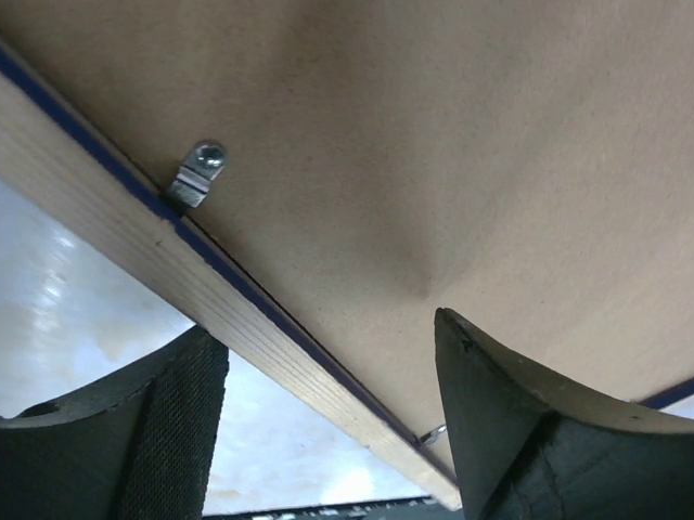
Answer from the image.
- What depth does the camera see the spot at (567,296) at? A rough figure will do.
- 188 millimetres
- Give me the depth of the board near (473,130). A rough figure will do.
- 121 millimetres
- How far into the scene is the metal clip near (200,173), counting from the camera? A rough figure will do.
- 108 millimetres
- Is the spot at (451,109) at less than 200 millimetres from the camera? (yes/no)
- Yes
- please estimate depth for the spot at (460,112)
A rough figure will do.
- 116 millimetres
- What's the range from the camera to the spot at (659,94)? A rough figure will do.
- 130 millimetres
